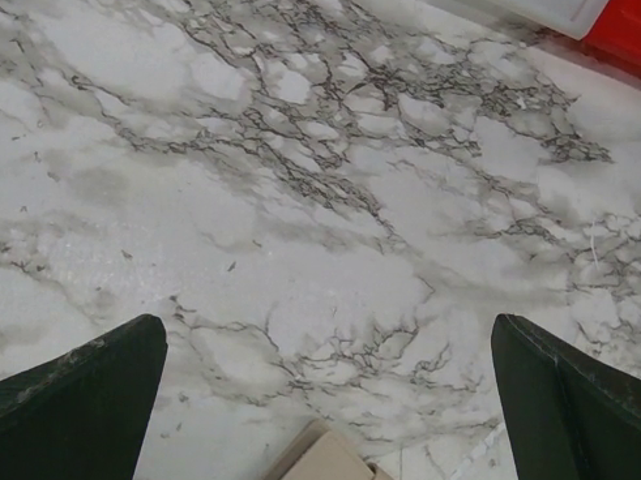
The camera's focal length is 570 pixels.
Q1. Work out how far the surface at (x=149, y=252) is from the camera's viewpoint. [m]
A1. It's 0.309 m away.

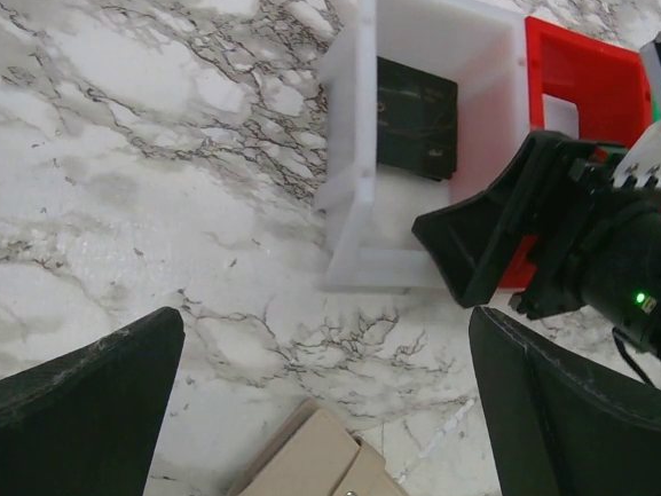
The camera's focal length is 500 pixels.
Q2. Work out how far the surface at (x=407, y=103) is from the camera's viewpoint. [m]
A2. It's 0.359 m away.

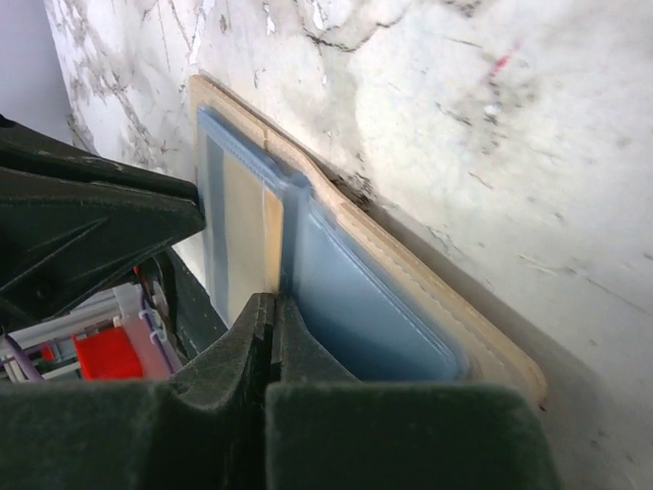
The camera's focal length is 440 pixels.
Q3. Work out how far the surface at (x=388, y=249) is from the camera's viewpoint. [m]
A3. It's 0.104 m away.

